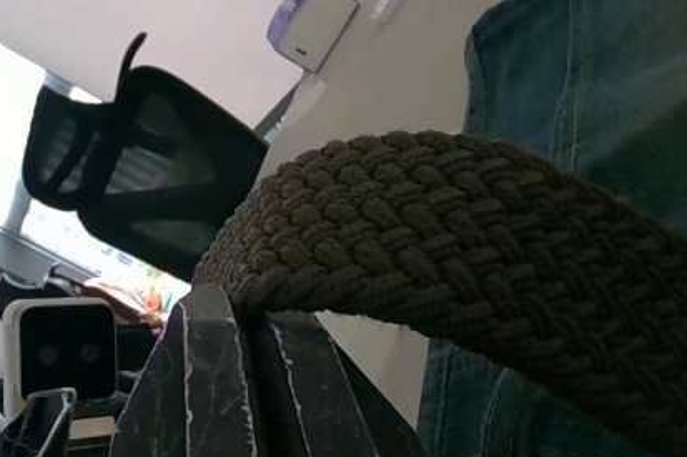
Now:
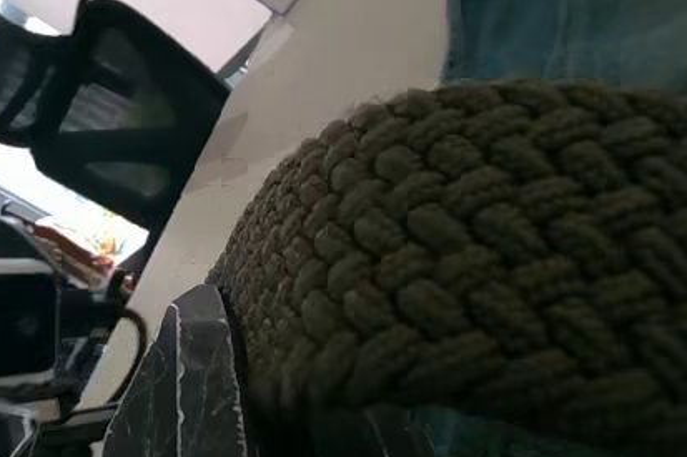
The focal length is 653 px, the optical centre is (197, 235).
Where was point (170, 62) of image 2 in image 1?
[209, 122]
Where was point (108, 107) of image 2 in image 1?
[150, 168]
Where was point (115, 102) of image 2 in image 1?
[157, 163]
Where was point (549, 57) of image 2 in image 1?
[560, 98]
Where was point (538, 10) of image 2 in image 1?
[548, 56]
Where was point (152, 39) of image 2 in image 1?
[191, 101]
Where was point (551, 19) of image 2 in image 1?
[560, 63]
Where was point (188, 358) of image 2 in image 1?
on the gripper
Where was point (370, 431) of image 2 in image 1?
on the gripper
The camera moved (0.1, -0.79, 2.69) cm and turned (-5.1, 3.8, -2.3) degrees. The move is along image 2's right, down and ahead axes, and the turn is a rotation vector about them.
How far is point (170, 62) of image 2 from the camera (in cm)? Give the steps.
Match in image 1: (209, 122)
Lens distortion: small
Without the rotation = (209, 122) rotated by (5.1, -3.8, 2.3) degrees = (171, 61)
Disparity in x = 171 - 170 = 1 px, too small to triangulate
Depth ~ 101.3 cm
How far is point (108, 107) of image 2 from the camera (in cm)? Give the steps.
Match in image 1: (150, 168)
Lens distortion: small
Without the rotation = (150, 168) rotated by (5.1, -3.8, 2.3) degrees = (109, 105)
Disparity in y = 105 - 107 = -2 px, too small to triangulate
Depth ~ 116.8 cm
